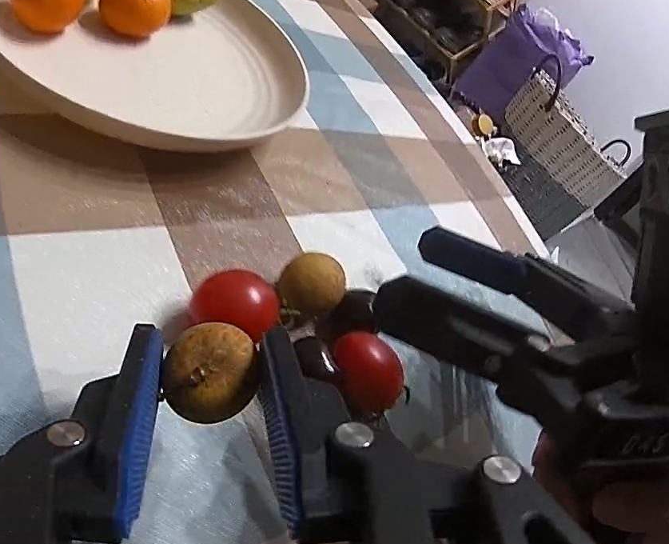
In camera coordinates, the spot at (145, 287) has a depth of seventeen centimetres.
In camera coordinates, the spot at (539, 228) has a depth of one hundred twenty-seven centimetres.
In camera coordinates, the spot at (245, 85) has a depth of twenty-eight centimetres.
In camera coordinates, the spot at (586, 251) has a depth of one hundred ninety-four centimetres.
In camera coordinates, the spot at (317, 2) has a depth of forty-six centimetres.
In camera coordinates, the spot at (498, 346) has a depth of fourteen centimetres.
